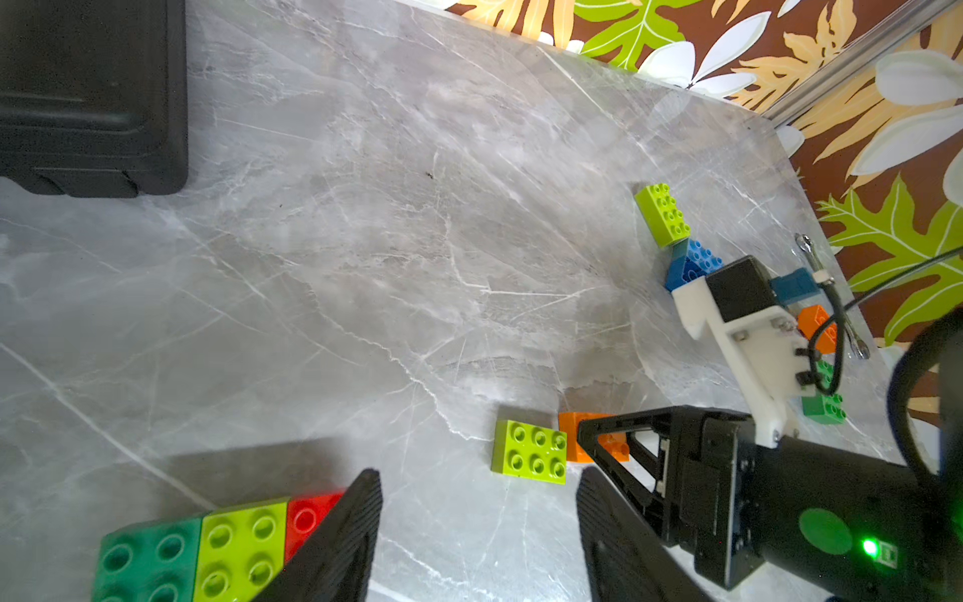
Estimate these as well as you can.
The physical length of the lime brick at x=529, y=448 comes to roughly 51 mm.
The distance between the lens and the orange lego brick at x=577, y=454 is 238 mm.
